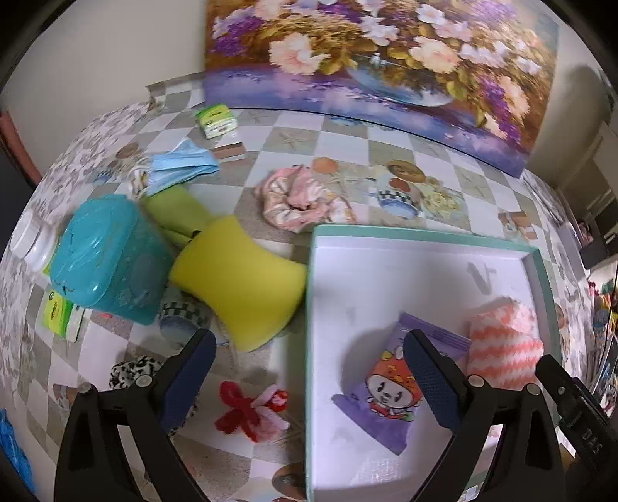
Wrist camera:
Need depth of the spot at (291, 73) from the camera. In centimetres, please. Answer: Somewhere near 26.4 centimetres.
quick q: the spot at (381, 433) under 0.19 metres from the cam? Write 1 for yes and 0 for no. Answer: 1
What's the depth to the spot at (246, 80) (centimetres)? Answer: I'd estimate 27.5 centimetres.
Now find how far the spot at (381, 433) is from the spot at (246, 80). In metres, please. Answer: That's roughly 0.448 metres.
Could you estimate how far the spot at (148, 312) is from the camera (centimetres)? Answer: Its depth is about 15.9 centimetres.
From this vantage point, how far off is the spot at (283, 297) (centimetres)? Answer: Around 15.7 centimetres.
